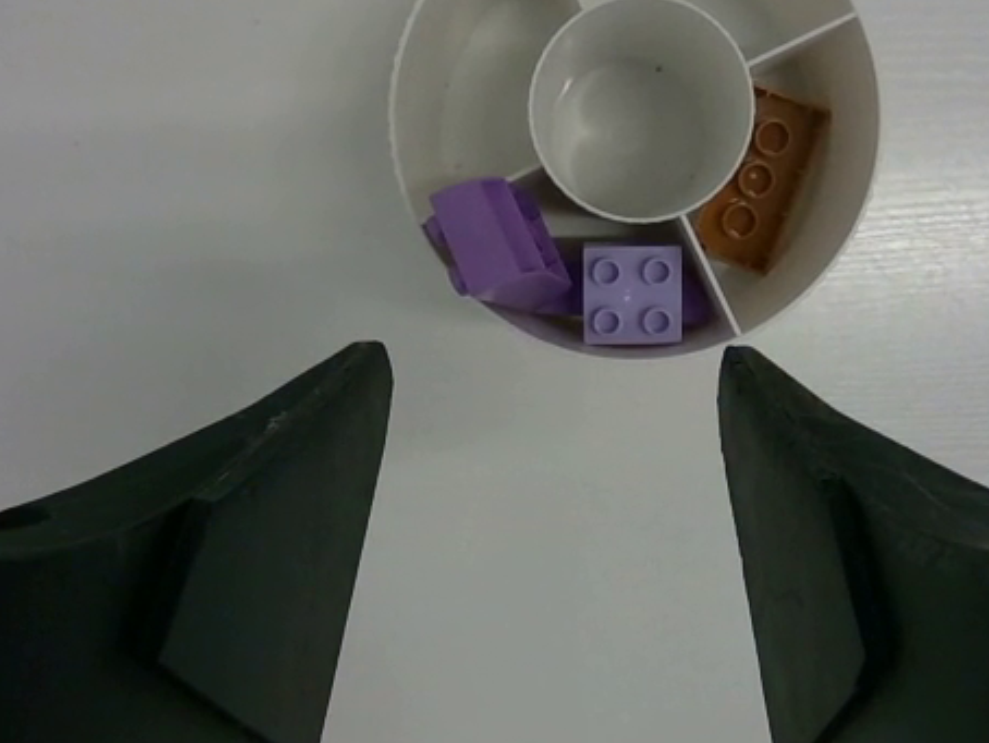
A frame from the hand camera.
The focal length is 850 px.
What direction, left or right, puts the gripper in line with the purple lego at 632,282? Compared with the jaws, the purple lego at 632,282 is off to the right.
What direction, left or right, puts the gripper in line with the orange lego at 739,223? Compared with the jaws, the orange lego at 739,223 is off to the right.
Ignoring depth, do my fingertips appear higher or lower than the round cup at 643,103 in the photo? The fingertips are lower in the photo.
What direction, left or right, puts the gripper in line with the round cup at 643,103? Compared with the jaws, the round cup at 643,103 is off to the right.
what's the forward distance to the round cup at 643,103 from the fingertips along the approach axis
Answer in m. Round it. In the pointing direction, the distance still to close between the jaws and the round cup at 643,103 is 0.17 m.
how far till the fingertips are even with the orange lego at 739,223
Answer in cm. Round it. In the pointing direction, the distance still to close between the jaws and the orange lego at 739,223 is 13 cm.
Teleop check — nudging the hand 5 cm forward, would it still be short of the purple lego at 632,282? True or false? True.
